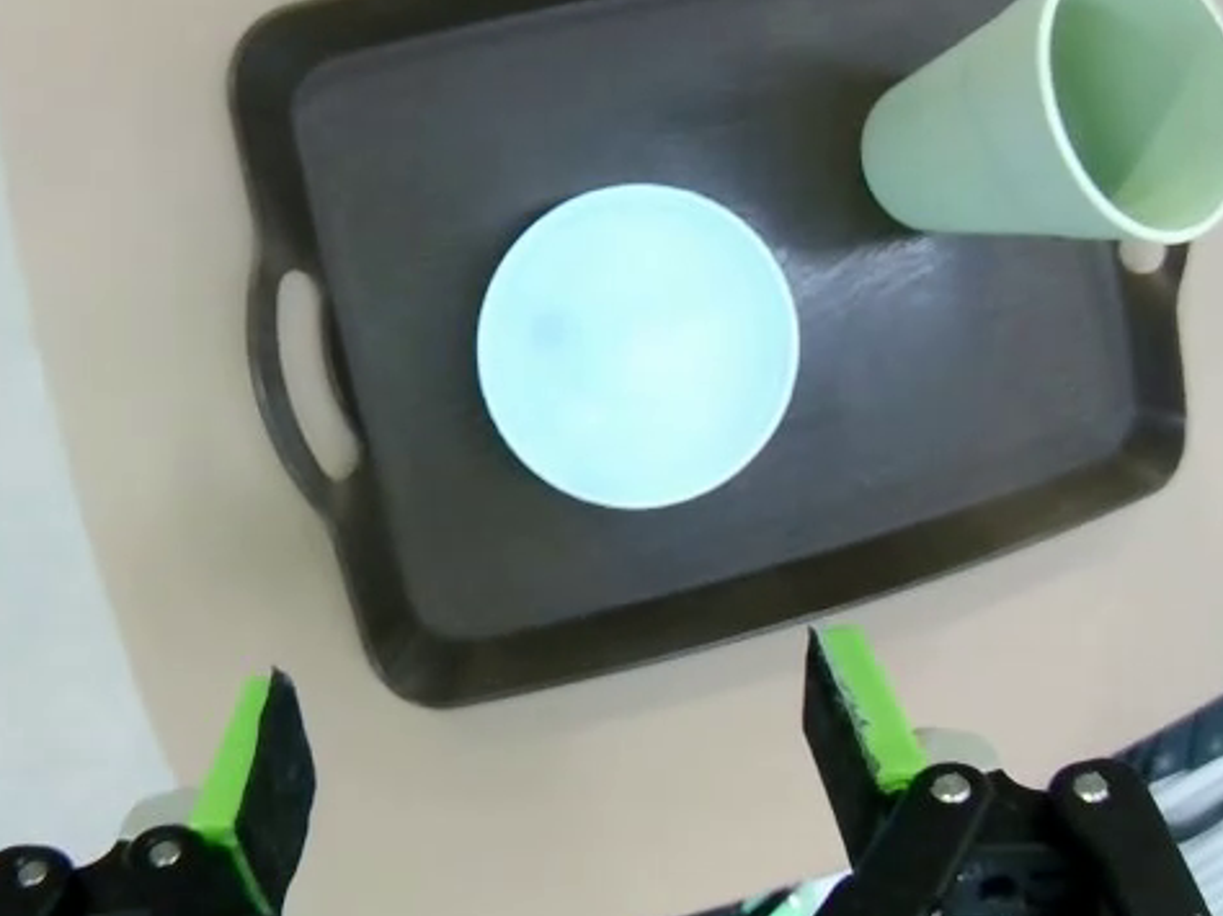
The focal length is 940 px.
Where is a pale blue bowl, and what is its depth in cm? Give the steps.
Location: (638, 341)
Endpoints: (478, 347), (798, 347)
Size in the image = 798 - 478 = 320 px
Real size ≈ 12.3 cm
Depth = focal length · real size / size in the image = 940 · 12.3 / 320 = 36.1 cm
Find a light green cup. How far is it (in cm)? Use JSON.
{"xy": [986, 140], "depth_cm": 26.6}
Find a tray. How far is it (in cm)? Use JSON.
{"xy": [986, 390], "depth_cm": 40.9}
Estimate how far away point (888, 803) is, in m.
0.093
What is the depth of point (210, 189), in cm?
36.3
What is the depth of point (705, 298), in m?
0.351
